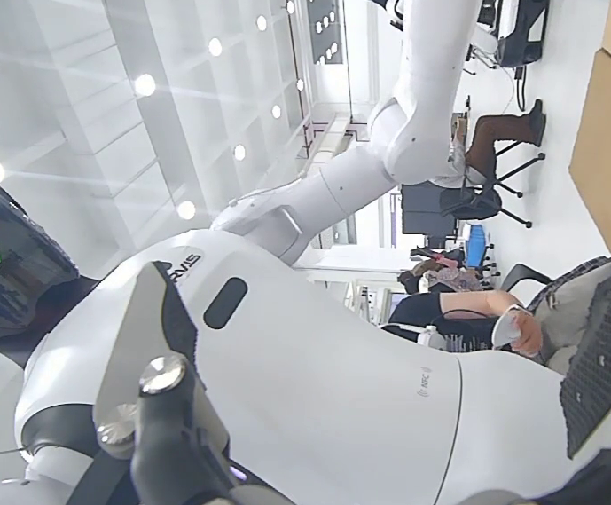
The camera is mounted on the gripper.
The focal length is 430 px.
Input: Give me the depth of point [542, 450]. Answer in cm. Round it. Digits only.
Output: 38
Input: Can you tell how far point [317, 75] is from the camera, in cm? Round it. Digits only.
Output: 669
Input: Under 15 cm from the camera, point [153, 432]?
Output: Yes
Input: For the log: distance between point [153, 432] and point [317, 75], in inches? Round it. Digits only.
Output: 283
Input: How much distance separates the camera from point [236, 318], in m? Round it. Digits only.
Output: 0.45
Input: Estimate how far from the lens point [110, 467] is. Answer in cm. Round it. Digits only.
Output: 9
